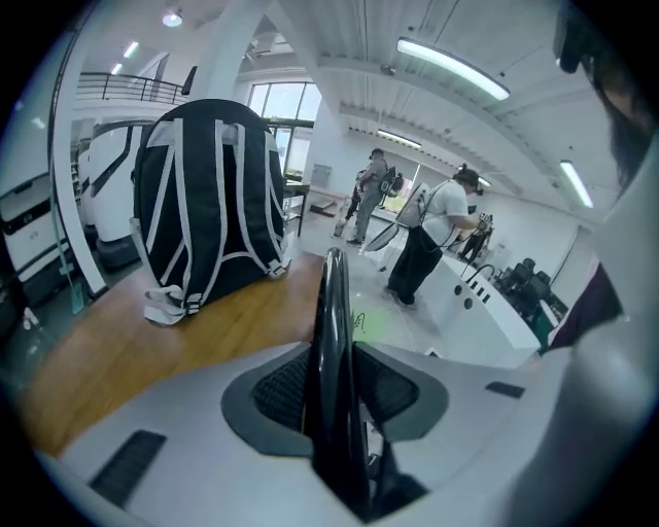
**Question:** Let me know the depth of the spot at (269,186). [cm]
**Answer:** 30.2 centimeters

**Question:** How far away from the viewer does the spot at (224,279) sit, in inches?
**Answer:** 12.6 inches

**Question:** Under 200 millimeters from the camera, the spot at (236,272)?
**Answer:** No

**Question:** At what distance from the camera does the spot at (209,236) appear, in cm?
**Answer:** 22.6 centimeters

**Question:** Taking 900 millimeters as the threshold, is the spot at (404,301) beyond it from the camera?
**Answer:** Yes

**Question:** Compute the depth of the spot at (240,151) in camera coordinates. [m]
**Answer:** 0.212 meters

